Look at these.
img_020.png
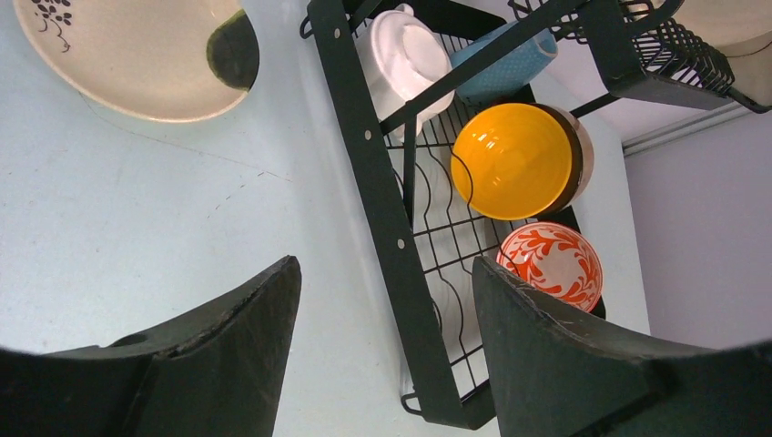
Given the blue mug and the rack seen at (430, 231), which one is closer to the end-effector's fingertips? the rack
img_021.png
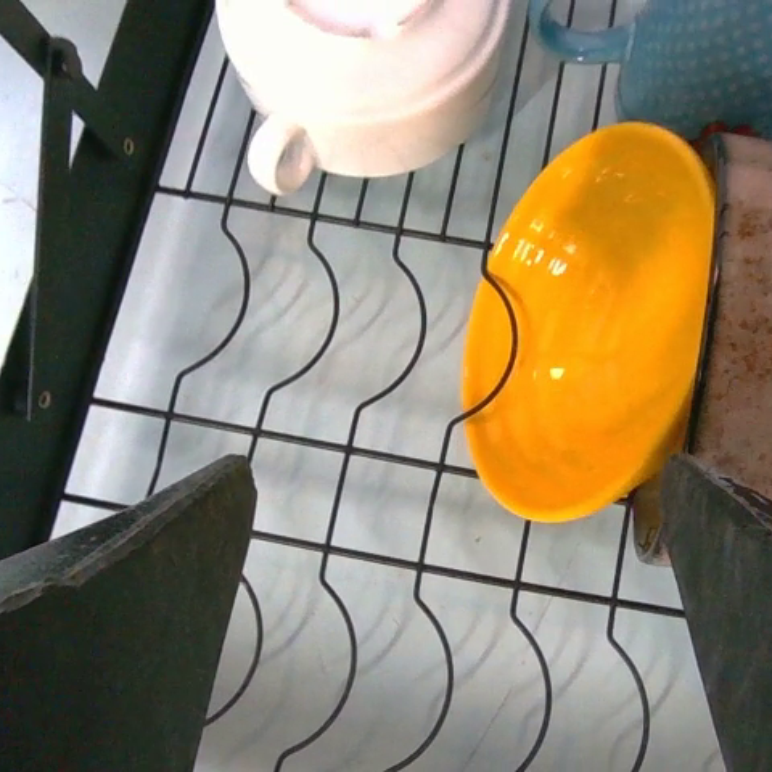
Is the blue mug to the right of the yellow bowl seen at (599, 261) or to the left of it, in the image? right
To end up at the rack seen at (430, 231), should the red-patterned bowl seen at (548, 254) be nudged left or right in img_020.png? left
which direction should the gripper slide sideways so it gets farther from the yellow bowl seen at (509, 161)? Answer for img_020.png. left
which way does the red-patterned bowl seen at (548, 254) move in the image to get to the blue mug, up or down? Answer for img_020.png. up
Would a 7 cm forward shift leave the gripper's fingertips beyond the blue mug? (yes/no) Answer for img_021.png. no
